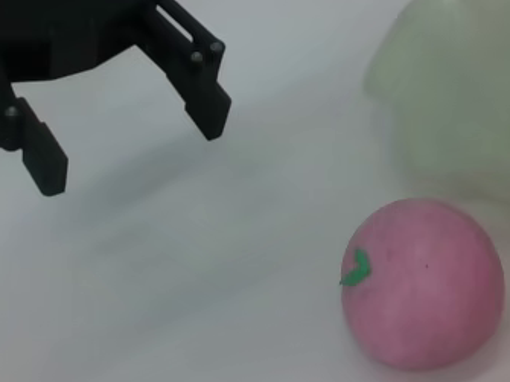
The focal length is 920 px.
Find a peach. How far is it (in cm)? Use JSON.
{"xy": [422, 285], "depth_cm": 33.9}
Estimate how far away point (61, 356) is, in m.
0.441
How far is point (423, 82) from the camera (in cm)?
46.2
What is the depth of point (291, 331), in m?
0.409
